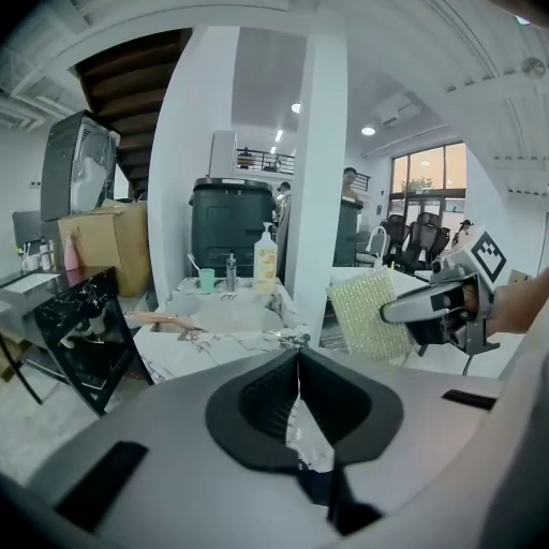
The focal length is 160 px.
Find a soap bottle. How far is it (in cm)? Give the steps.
Position in the image: (266, 249)
Endpoints: (264, 292), (266, 222)
Apparent span = √((266 − 264)² + (292 − 222)²) = 70 px
Physical span ≈ 30.8 cm
Distance = focal length × physical span ÷ apparent span = 160 × 30.8 ÷ 70 = 70.4 cm
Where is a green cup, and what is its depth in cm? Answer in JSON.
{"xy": [207, 275], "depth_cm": 65.2}
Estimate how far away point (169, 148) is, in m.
0.704
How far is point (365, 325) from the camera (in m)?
0.199
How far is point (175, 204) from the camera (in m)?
0.913
